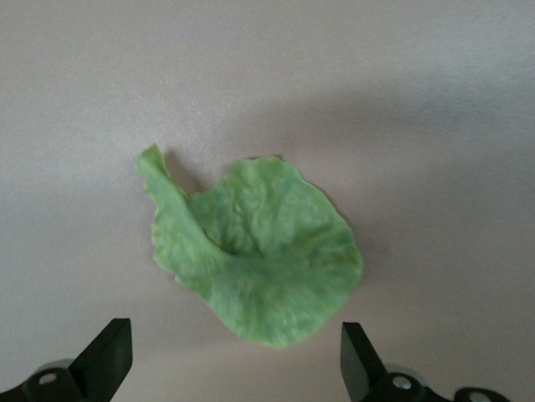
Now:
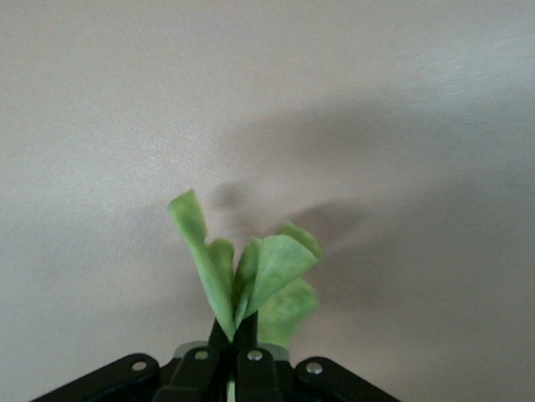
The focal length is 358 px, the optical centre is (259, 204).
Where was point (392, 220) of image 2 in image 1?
[385, 158]
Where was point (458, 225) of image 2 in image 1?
[445, 165]
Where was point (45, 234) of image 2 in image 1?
[58, 165]
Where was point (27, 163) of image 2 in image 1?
[41, 96]
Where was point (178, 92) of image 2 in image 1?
[187, 30]
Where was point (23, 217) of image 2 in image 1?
[37, 149]
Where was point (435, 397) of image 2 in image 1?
[416, 325]
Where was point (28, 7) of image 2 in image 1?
out of view
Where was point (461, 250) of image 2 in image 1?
[446, 189]
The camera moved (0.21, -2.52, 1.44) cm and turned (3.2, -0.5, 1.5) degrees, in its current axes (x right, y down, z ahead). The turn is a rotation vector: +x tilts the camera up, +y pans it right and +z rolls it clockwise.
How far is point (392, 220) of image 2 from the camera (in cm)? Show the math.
Same point in image 1: (385, 158)
Lens distortion: small
With the camera's turn undone = (385, 158) rotated by (-3.2, 0.5, -1.5) degrees = (387, 175)
Disparity in y = 175 - 220 = -45 px
Pixels from centre = 175 - 204 = -29 px
Depth = (focal length · move down - pixels from centre · move ahead) / disparity = (358 · (-2.52) - (-29) · 1.44) / (-45) = (-902.16 - (-41.76)) / (-45) = -860.4 / (-45) = 19.1 cm
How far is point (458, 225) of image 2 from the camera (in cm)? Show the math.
Same point in image 1: (445, 165)
Lens distortion: small
With the camera's turn undone = (445, 165) rotated by (-3.2, 0.5, -1.5) degrees = (447, 180)
Disparity in y = 180 - 225 = -45 px
Pixels from centre = 180 - 204 = -24 px
Depth = (focal length · move down - pixels from centre · move ahead) / disparity = (358 · (-2.52) - (-24) · 1.44) / (-45) = (-902.16 - (-34.56)) / (-45) = -867.6 / (-45) = 19.3 cm
